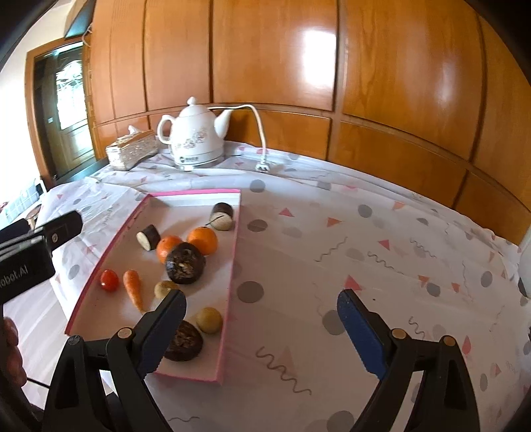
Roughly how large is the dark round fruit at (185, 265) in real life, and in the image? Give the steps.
Physical size ≈ 4.4 cm
Edges: (170, 250), (198, 278)
Size in pixels = √((198 - 170)² + (278 - 250)²) = 40 px
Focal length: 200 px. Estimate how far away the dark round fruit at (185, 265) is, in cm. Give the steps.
Depth = focal length × physical size / size in pixels = 200 × 4.4 / 40 = 22.0 cm
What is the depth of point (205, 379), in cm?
12.2
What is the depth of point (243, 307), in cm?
20.9
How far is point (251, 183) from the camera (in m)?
0.398
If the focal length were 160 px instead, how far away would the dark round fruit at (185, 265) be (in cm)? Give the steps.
Depth = focal length × physical size / size in pixels = 160 × 4.4 / 40 = 17.6 cm
